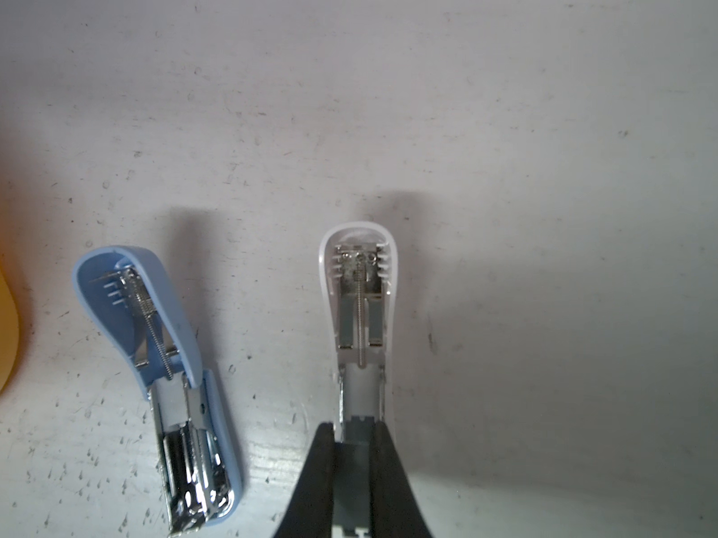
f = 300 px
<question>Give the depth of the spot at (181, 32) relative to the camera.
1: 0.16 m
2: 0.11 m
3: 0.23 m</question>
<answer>1</answer>
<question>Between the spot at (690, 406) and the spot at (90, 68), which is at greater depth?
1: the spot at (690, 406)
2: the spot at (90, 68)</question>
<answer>2</answer>
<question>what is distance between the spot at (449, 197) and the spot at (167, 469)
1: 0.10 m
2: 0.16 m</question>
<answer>2</answer>
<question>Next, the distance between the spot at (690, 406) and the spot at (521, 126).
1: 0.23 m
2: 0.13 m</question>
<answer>2</answer>
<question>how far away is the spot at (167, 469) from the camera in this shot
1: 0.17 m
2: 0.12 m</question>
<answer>2</answer>
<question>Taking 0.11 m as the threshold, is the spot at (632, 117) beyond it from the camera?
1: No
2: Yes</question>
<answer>2</answer>
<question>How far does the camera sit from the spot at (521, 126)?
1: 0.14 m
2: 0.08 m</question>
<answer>1</answer>
